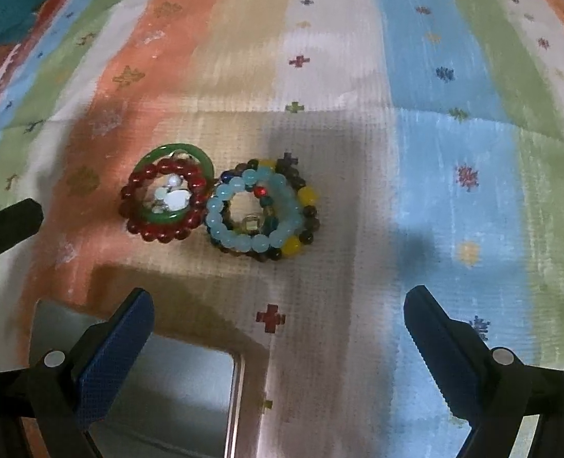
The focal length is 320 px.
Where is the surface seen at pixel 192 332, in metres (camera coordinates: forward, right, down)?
(0.205, -0.062, 0.072)

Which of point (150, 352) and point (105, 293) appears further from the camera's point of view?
point (105, 293)

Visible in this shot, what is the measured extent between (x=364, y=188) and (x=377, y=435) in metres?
0.169

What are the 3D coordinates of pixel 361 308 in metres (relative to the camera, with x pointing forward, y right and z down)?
(0.193, 0.050, 0.051)

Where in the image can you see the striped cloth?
(440, 76)

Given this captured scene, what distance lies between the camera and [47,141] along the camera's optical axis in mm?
277

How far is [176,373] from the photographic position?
13.4 centimetres

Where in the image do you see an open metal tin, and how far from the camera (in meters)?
[178, 405], 0.130 meters

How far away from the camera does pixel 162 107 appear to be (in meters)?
0.269

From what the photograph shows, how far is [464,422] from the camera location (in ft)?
0.513

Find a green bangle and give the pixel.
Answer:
[178, 152]

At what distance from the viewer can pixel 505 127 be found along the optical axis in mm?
221

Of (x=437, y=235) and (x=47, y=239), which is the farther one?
(x=47, y=239)

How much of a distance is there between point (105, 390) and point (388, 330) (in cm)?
16.5

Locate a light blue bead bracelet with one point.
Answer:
[234, 238]

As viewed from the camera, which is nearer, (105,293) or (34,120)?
(105,293)

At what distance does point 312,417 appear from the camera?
17.3 centimetres

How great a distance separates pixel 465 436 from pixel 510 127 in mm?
255

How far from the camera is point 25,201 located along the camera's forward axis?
0.115m

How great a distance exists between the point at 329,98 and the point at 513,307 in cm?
22.1

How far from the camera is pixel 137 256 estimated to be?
225 mm

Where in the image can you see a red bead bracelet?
[162,231]
